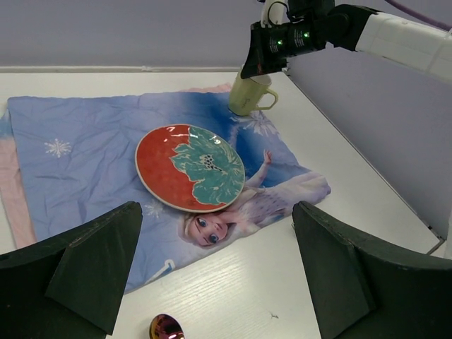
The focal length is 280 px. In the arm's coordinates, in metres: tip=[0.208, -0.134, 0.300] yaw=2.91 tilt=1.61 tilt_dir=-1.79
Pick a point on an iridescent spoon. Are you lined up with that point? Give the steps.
Iridescent spoon: pixel (165, 328)
Spot straight below the gripper: (153, 321)
Offset right in the picture ≈ 0.018 m
Offset up in the picture ≈ -0.005 m
Picture right, in the arm's axes = (cos(yaw), sin(yaw)) = (cos(2.91), sin(2.91)) = (-0.973, 0.230)
Picture up, in the arm's axes = (-sin(yaw), cos(yaw)) = (-0.230, -0.973)
Move = offset right × picture right + offset up × picture up = 0.018 × (-0.973, 0.230) + (-0.005) × (-0.230, -0.973) = (-0.016, 0.009) m
New position = tip + move = (0.208, -0.134) + (-0.016, 0.009) = (0.192, -0.125) m
Distance to move = √((-0.016)² + 0.009²) = 0.018 m
Lined up (within 0.02 m)? 0.018 < 0.02, so yes
